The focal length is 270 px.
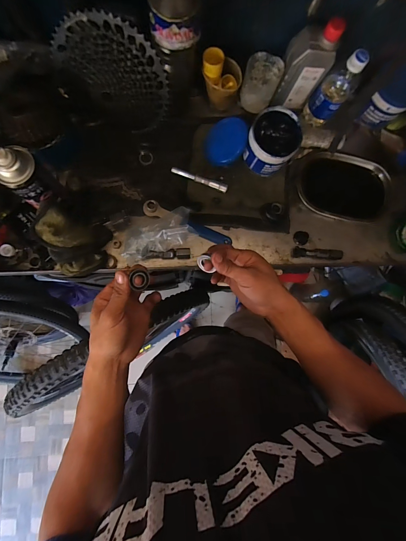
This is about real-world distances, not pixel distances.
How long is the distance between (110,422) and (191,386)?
4.57 inches

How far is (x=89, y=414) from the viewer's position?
347 mm

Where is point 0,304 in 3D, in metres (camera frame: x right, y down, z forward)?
(-0.653, 0.111, 0.856)

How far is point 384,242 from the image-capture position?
59.8 cm

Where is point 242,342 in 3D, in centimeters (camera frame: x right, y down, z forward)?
(7.5, 13.6, 50.4)

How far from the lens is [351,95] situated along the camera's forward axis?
565 mm

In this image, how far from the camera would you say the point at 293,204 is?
23.43 inches

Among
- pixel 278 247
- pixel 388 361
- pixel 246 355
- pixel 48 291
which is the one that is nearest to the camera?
pixel 246 355

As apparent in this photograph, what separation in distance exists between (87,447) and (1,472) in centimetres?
139.7

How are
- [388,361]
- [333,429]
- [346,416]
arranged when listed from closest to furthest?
[333,429] < [346,416] < [388,361]

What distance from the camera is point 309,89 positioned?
549 millimetres

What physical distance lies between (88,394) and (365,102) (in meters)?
0.760

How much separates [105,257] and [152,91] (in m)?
0.326

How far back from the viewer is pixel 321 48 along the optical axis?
475 millimetres

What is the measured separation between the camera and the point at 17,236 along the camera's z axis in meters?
0.534

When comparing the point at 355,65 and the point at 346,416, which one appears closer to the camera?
the point at 346,416

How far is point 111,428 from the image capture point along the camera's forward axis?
1.171 ft

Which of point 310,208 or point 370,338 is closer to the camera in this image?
point 310,208

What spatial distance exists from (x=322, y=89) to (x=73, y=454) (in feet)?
2.467

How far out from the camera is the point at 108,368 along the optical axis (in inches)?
13.92

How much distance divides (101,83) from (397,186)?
0.652 meters

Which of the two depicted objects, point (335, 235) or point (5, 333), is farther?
point (5, 333)

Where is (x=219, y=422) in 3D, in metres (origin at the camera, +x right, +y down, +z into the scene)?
(0.018, 0.162, 0.282)
